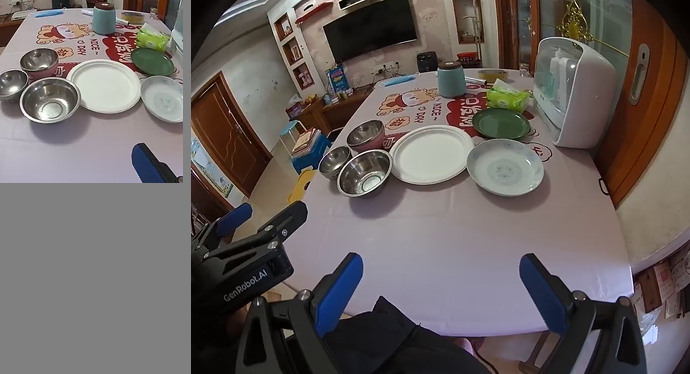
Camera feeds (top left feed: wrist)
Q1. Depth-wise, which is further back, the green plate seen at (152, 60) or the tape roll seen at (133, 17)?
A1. tape roll

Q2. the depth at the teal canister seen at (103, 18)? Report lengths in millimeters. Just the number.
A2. 689

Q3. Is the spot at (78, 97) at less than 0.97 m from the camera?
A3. Yes

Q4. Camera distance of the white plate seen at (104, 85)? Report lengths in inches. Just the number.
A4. 20.0

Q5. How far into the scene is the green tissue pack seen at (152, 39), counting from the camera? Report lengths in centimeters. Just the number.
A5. 64.1

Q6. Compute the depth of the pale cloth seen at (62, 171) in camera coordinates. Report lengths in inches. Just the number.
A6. 12.7

